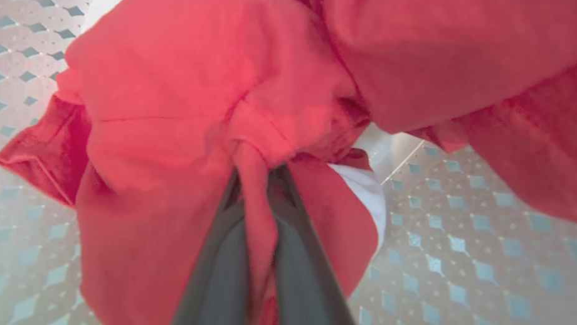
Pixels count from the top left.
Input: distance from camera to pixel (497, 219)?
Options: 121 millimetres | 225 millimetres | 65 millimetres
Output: 121 millimetres
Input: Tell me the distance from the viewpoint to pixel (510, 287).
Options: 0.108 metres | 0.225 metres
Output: 0.108 metres
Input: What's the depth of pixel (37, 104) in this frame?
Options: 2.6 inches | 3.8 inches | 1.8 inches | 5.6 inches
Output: 5.6 inches
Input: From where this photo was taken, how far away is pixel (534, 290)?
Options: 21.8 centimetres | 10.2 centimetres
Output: 10.2 centimetres
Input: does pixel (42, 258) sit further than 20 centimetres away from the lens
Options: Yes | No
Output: No
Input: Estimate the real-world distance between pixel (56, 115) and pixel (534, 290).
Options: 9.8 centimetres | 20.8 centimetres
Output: 20.8 centimetres
